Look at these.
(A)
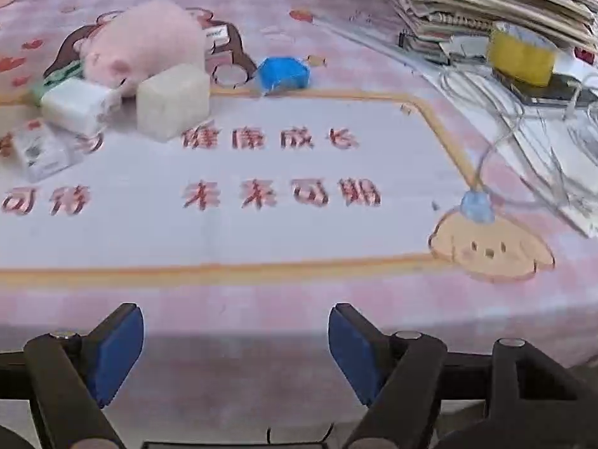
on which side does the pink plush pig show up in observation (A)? Left
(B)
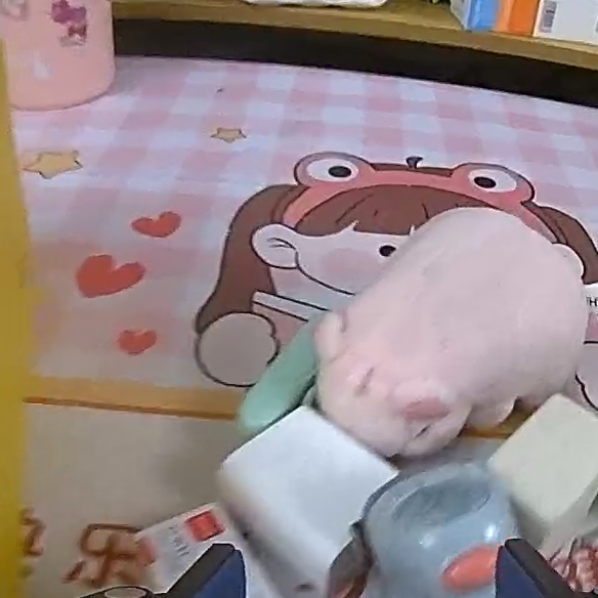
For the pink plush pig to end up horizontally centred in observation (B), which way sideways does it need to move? Left
